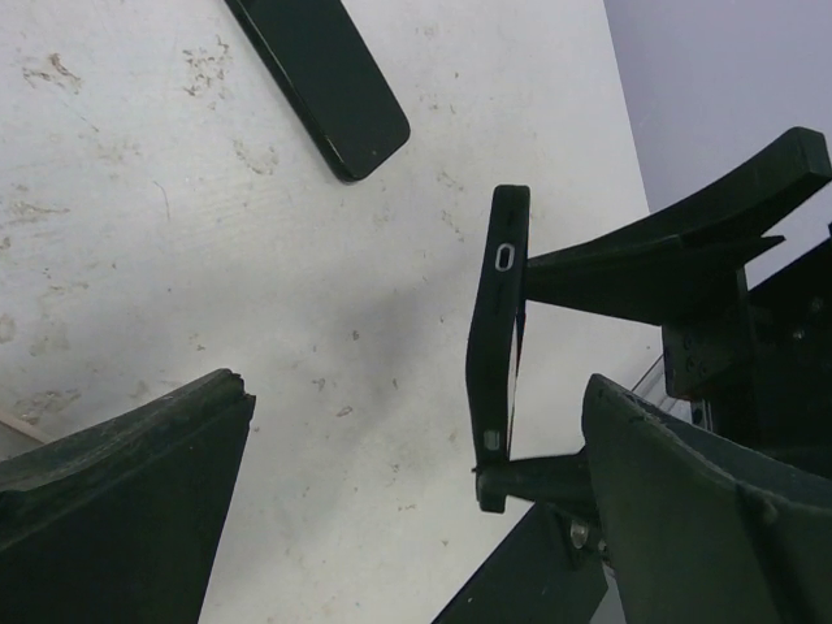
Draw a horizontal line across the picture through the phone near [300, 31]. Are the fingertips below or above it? Below
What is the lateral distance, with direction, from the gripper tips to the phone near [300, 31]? Left by 6.9 centimeters
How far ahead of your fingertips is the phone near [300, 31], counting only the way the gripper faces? Approx. 23.5 centimeters
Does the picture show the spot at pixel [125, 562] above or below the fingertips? Below
